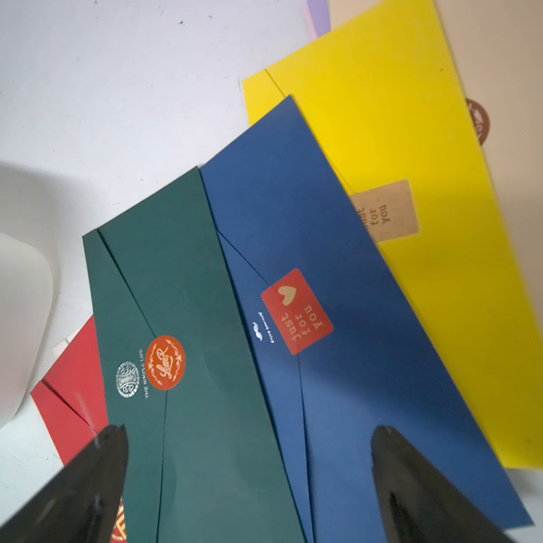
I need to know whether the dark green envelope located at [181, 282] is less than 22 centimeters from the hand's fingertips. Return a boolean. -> True
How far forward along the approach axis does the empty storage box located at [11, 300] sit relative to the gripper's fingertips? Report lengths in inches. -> 4.8 inches.
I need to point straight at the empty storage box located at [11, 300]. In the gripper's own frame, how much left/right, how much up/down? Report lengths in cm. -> 16.7 centimeters left, 2.8 centimeters down.
